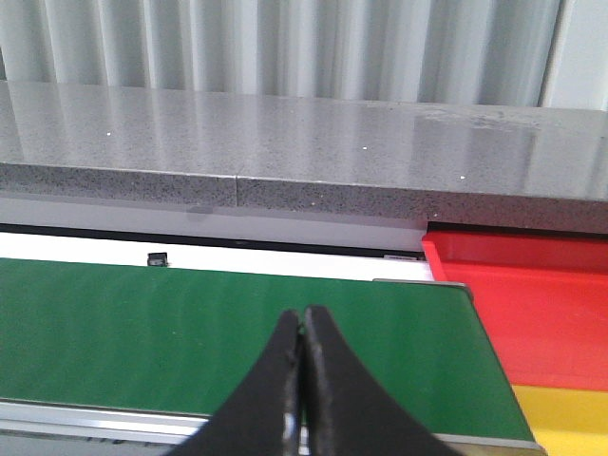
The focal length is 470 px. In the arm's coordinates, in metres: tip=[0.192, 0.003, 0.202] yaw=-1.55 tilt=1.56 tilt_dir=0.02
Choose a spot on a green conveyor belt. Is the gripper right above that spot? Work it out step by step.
Green conveyor belt: pixel (163, 339)
Going straight down, the gripper lands: below the picture
Gap right in the picture: about -0.095 m
Gap up in the picture: about 0.162 m
Picture right, in the arm's axes = (cos(yaw), sin(yaw)) = (cos(-1.55), sin(-1.55)) = (0.021, -1.000)
Picture up, in the arm's axes = (-sin(yaw), cos(yaw)) = (1.000, 0.021)
Move = gap right * picture right + gap up * picture up = -0.095 * (0.021, -1.000) + 0.162 * (1.000, 0.021) = (0.160, 0.098) m
Target = tip + move = (0.192, 0.003) + (0.160, 0.098) = (0.352, 0.101) m
Distance to move = sqrt(0.160^2 + 0.098^2) = 0.188 m
Lined up (within 0.02 m)? 0.188 >= 0.02, so no
